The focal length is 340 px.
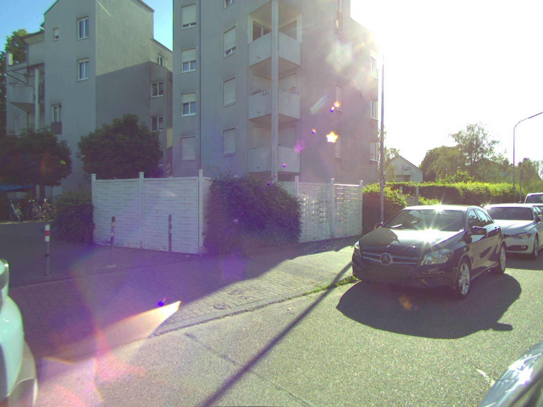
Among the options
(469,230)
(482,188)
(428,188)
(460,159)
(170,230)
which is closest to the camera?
(469,230)

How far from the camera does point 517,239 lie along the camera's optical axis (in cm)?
919

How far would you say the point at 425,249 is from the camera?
5.33 metres

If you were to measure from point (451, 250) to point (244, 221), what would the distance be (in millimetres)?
4584

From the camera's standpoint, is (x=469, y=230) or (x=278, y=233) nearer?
(x=469, y=230)

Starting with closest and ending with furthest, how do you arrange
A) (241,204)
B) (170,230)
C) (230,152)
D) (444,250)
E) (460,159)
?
(444,250), (170,230), (241,204), (230,152), (460,159)

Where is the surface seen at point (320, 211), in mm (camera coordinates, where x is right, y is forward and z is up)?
(1595, 11249, -243)

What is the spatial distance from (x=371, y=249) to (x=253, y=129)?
13.3 m

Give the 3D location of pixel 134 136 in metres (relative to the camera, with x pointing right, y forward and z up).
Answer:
(-6.25, 14.95, 2.92)

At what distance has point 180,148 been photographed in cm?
2125

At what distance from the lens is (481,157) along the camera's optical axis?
174 ft

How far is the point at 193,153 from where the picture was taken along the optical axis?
21.0 metres

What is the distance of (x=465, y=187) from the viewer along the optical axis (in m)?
21.8

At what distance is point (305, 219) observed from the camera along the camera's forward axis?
10735 mm

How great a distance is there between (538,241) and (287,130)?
1204cm

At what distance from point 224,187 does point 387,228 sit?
12.7 ft

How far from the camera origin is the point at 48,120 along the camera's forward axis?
76.0ft

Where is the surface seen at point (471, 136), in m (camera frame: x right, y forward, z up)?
(31.27, 55.06, 10.18)

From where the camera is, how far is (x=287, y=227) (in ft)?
31.3

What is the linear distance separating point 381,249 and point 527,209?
761 cm

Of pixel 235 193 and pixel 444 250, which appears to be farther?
pixel 235 193

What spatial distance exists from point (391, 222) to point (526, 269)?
10.6 ft

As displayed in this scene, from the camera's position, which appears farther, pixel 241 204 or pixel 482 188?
pixel 482 188
